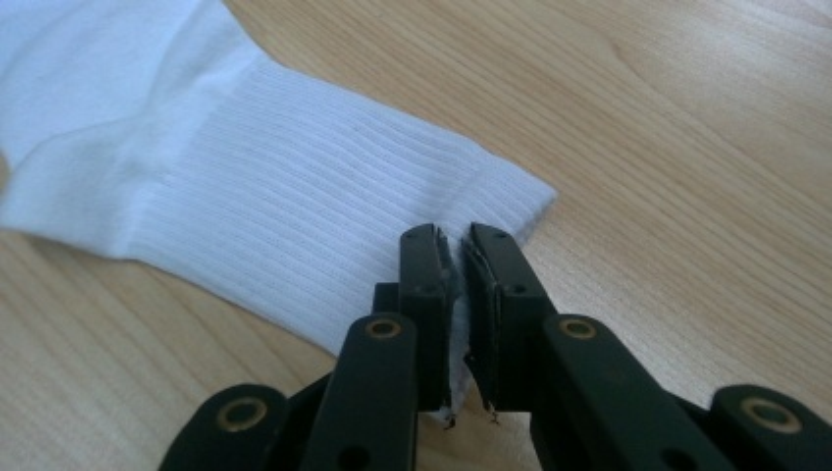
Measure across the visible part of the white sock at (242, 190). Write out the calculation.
Actual size ≈ 7.4 cm
Opposite edges: (206, 287), (289, 68)
Size in pixels = √((289 - 206)² + (287 - 68)²) = 234 px
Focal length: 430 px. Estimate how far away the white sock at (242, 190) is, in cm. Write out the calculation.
Depth = focal length × actual size / size in pixels = 430 × 7.4 / 234 = 13.6 cm
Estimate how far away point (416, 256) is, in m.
0.086
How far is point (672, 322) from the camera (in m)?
0.114
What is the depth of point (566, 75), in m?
0.138
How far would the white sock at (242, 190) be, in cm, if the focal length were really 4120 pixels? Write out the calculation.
Depth = focal length × actual size / size in pixels = 4120 × 7.4 / 234 = 130.3 cm
